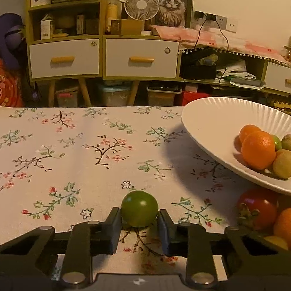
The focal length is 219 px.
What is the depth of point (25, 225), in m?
0.150
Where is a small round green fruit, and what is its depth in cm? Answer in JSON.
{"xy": [139, 209], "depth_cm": 14.3}
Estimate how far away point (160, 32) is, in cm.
94.7
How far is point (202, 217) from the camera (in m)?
0.169
